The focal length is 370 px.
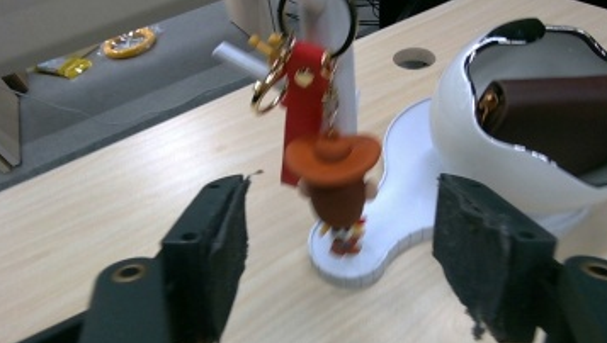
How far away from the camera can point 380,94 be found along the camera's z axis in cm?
40.0

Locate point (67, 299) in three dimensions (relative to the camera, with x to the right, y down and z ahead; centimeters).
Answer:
(-17.5, 9.5, 27.6)

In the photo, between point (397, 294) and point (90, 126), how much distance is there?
171.6 centimetres

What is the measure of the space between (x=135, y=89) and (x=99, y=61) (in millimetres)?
440

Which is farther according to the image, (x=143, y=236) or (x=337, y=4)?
(x=143, y=236)

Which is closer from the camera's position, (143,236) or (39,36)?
(143,236)

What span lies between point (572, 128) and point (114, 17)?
1520mm

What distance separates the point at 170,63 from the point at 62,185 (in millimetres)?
1730

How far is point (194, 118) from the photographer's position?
0.418 metres

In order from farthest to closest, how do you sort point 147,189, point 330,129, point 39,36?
point 39,36
point 147,189
point 330,129

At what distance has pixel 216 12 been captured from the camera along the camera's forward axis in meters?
2.312

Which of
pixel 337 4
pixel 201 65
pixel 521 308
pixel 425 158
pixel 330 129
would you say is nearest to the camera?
pixel 521 308

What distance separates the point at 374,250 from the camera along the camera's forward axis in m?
0.256

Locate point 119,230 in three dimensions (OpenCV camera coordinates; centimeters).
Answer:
(-15.6, 5.0, 31.7)

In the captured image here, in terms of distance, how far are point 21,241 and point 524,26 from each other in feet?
1.384

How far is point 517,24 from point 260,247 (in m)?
0.235

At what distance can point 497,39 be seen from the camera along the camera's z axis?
0.225m

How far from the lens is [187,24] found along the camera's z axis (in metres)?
2.243

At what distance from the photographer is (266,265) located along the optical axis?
27.5cm

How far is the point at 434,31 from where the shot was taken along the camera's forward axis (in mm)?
479

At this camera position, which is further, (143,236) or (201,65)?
(201,65)

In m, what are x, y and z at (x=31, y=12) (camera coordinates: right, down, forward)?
(-0.893, -0.523, 1.233)

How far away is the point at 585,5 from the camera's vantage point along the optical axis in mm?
479
